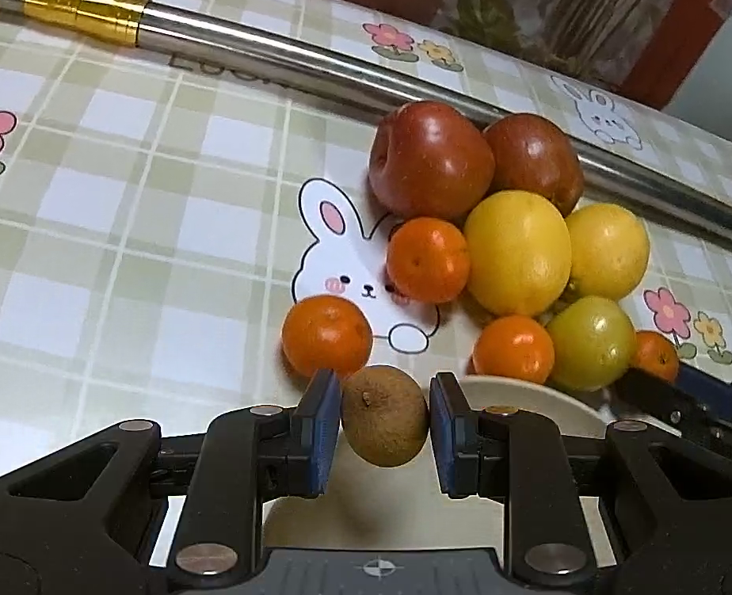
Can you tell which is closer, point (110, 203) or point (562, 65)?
point (110, 203)

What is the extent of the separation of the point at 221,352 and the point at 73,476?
0.144 m

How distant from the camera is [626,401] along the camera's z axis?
275 millimetres

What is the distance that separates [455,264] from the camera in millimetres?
254

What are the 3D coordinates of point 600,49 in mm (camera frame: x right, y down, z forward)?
(299, -311, 666)

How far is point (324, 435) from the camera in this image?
0.368ft

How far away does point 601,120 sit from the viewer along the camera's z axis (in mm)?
459

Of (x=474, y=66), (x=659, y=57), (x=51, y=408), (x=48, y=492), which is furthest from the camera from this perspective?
(x=659, y=57)

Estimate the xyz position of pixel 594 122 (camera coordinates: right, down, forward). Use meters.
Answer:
(0.190, -0.143, 0.452)

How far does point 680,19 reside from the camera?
2.056ft

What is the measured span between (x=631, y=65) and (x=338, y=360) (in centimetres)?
67.7

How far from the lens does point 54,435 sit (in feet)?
0.595

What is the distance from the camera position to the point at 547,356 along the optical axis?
0.242 m

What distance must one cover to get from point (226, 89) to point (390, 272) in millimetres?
144

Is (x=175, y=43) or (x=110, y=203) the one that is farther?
(x=175, y=43)

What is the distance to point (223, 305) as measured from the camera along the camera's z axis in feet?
0.773

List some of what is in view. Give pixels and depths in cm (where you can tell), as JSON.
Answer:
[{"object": "small brown kiwi", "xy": [386, 417], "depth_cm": 14.2}, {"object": "green citrus", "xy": [592, 341], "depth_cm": 24.9}, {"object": "checked tablecloth", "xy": [36, 225], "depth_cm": 22.1}, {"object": "cream bowl", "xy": [531, 399]}]

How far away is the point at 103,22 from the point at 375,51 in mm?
189
